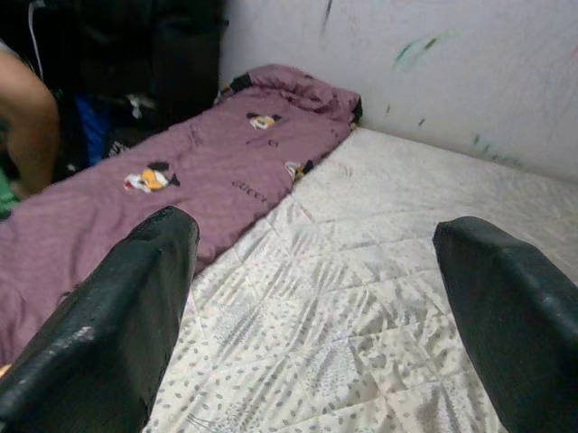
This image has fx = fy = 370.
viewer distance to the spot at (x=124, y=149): 121.7 cm
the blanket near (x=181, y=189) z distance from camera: 79.5 cm
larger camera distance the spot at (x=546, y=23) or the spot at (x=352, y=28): The spot at (x=352, y=28)
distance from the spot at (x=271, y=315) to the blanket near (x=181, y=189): 37.3 cm
